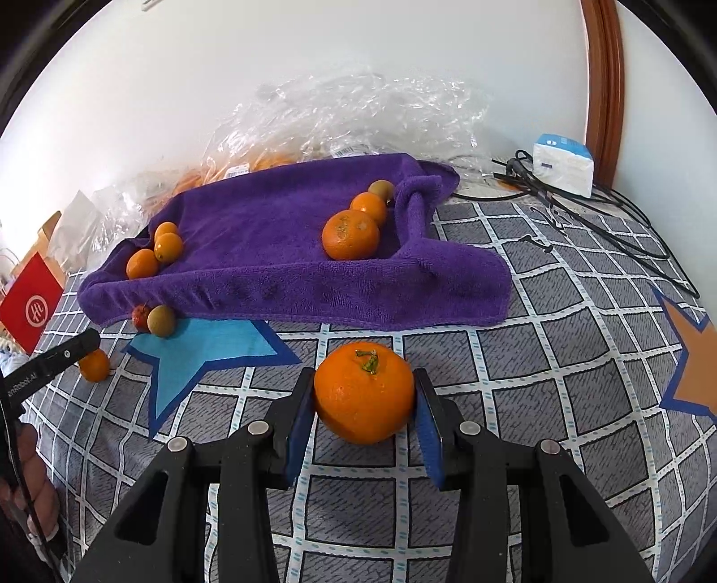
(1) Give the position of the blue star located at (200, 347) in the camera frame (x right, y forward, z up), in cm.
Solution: -11.3, 16.5, -2.9
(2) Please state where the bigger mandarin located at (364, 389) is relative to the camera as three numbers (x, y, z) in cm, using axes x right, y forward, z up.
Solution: 0.0, 9.2, -2.9
